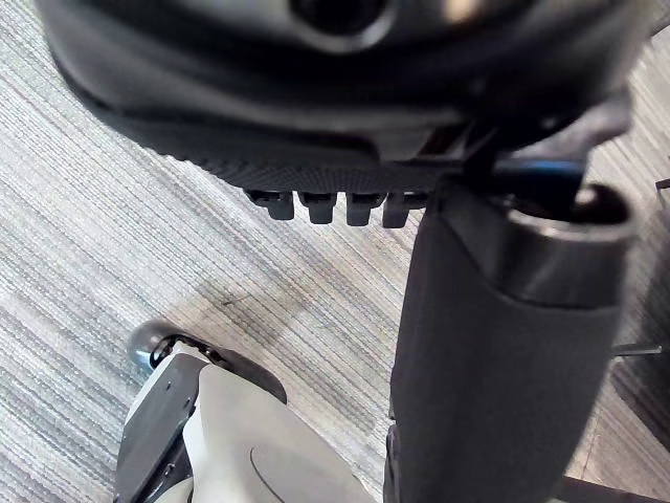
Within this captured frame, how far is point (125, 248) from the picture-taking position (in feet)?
1.30

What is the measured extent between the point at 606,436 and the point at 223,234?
0.75 meters

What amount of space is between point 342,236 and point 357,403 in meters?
0.25

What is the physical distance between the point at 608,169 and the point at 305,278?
34.34 inches

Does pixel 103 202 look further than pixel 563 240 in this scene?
Yes

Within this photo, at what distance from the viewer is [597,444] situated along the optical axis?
550 millimetres

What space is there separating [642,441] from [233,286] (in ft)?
2.68

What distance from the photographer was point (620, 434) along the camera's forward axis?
1.893 ft

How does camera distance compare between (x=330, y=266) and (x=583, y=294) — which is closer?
(x=583, y=294)

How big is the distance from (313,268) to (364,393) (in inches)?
7.65

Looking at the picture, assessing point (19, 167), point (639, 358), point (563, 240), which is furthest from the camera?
point (639, 358)

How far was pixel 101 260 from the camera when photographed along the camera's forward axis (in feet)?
1.28

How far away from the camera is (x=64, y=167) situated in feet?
1.27

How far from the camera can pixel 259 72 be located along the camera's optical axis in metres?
0.04

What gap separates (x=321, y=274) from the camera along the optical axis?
46.0 centimetres

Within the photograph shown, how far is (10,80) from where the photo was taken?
0.38 m

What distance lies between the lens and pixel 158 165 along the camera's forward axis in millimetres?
422

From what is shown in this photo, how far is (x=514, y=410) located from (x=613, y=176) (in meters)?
1.05

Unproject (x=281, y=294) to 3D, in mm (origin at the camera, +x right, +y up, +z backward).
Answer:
(-93, -39, -436)

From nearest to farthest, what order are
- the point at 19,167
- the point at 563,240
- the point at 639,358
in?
the point at 563,240
the point at 19,167
the point at 639,358

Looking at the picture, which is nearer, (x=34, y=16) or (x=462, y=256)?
(x=462, y=256)

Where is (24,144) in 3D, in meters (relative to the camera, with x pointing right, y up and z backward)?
(-0.398, 0.151, -0.376)

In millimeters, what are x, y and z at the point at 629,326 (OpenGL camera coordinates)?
(610, -129, -665)
